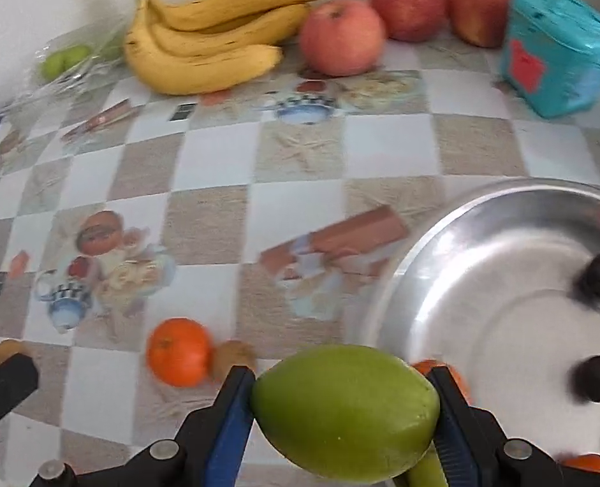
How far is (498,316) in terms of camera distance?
0.656 ft

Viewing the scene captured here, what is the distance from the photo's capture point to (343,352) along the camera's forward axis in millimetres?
97

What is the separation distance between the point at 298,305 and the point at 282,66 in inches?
9.16

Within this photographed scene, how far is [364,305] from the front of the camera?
220mm

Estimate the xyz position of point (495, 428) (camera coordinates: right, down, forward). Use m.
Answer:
(0.046, 0.043, 0.077)

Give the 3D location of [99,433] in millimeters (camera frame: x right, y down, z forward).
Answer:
(-135, 121, 212)

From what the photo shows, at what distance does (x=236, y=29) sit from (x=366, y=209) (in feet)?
0.752

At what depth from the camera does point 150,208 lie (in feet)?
0.937

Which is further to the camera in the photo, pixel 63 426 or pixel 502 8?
pixel 502 8

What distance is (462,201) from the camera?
203 millimetres

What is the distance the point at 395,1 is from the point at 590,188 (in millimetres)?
229

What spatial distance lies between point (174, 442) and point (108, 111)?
0.392 m

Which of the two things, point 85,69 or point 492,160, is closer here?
point 492,160

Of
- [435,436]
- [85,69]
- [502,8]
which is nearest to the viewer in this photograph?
[435,436]

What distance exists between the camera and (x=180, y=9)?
1.060 ft

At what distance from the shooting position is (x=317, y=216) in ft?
0.831

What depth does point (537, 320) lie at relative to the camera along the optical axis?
19.3 centimetres

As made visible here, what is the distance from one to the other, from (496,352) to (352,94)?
223 millimetres

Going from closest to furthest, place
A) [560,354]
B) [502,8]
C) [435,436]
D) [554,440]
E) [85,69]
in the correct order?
[435,436] < [554,440] < [560,354] < [502,8] < [85,69]

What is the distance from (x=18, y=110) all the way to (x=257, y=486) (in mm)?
581

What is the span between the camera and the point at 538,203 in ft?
0.662

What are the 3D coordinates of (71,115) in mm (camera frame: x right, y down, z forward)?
(-272, -156, 391)

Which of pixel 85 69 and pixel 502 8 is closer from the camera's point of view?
pixel 502 8
